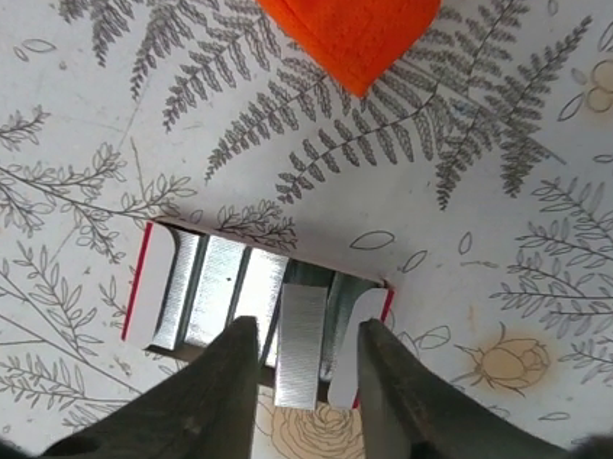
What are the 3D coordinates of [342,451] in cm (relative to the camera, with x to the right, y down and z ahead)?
(1.1, 7.0, 19.5)

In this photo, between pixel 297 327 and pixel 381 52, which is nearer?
pixel 381 52

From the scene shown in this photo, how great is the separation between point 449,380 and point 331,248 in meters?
0.05

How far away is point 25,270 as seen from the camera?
0.19 meters

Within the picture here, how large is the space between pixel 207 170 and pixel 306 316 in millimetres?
51

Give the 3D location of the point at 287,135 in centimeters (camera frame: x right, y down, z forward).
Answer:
(-0.5, -2.6, 17.7)

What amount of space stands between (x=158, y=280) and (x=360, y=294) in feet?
0.19

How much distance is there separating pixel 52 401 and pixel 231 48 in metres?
0.13

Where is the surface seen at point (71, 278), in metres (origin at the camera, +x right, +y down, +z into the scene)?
(-0.072, 0.015, 0.192)

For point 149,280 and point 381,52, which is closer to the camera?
point 381,52

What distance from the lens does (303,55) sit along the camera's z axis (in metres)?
0.17

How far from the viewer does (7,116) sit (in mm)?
184

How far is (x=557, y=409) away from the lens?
18.5 centimetres

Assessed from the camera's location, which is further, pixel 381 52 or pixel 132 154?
pixel 132 154

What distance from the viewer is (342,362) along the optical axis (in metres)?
0.18

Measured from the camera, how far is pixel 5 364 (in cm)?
20.1

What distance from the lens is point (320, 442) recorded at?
0.640ft

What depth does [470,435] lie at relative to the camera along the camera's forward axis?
0.08 meters

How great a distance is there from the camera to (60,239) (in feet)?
0.62

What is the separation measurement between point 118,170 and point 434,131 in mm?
91
